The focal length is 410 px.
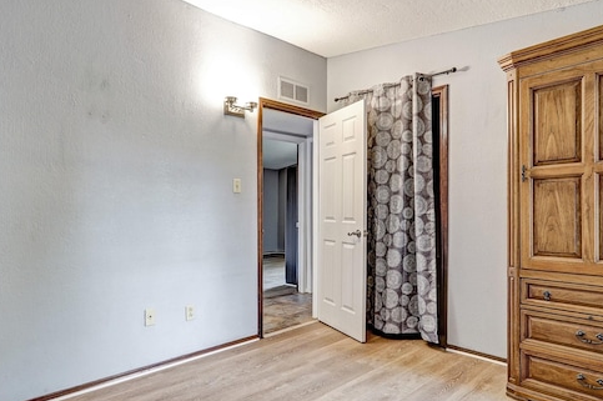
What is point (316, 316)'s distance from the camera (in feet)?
13.3

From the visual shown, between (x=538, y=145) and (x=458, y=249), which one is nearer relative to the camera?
(x=538, y=145)

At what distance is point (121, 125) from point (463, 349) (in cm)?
300

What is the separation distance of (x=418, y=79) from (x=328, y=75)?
1.03 m

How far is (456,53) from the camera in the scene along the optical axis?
3.30 meters

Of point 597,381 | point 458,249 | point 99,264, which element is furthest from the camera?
point 458,249

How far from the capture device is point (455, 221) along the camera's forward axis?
10.7 feet

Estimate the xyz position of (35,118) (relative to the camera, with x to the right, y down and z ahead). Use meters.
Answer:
(-1.50, -0.46, 2.33)

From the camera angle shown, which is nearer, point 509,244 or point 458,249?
point 509,244

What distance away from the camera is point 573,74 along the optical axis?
85.9 inches

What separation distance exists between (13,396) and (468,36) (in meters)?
3.88

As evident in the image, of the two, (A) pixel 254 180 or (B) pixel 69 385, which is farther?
(A) pixel 254 180

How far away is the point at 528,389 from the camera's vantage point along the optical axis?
2312 millimetres

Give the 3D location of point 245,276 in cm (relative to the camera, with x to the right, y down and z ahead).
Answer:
(-46, 63, 334)

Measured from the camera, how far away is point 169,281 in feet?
9.43

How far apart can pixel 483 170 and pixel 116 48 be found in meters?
2.72

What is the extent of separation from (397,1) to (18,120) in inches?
98.4

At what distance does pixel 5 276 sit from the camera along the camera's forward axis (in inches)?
86.8

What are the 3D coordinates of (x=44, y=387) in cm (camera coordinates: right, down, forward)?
(-149, 108, 231)

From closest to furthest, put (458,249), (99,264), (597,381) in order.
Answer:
(597,381) → (99,264) → (458,249)

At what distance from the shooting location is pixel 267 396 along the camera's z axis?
240 cm

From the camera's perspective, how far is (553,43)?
7.28ft

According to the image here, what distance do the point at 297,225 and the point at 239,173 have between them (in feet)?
7.75
